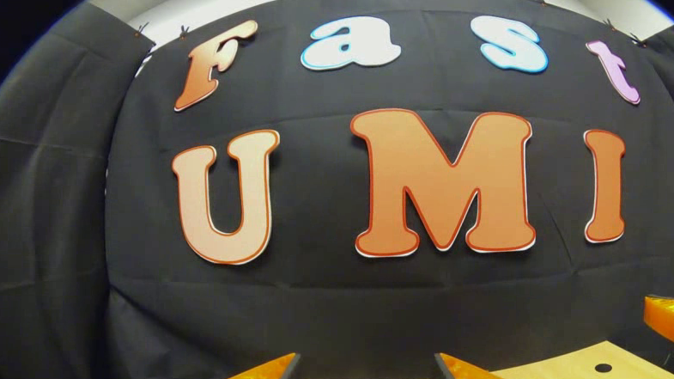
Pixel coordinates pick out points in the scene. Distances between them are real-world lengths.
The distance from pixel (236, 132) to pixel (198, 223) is 0.18 m.
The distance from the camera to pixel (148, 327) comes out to 0.42 m.
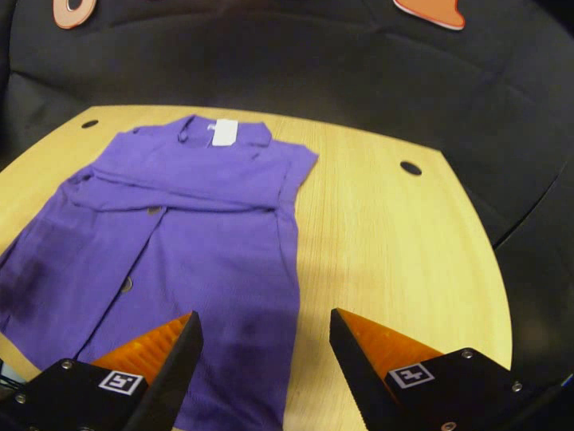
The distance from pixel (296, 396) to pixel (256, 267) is 0.16 m.
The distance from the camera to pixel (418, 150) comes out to 0.58 m.
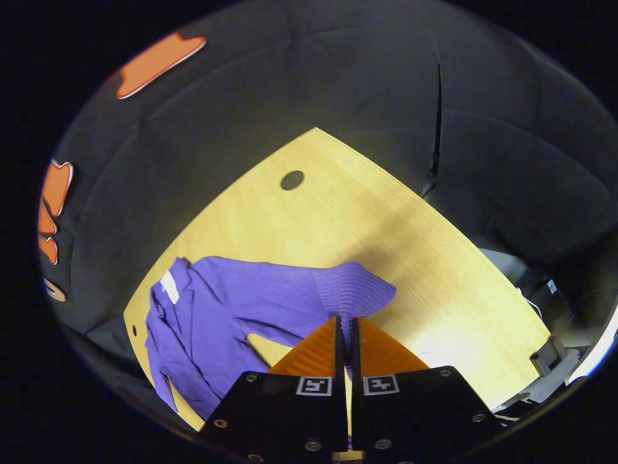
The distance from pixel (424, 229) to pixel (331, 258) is 0.14 m.
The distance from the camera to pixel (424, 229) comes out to 0.26 m.
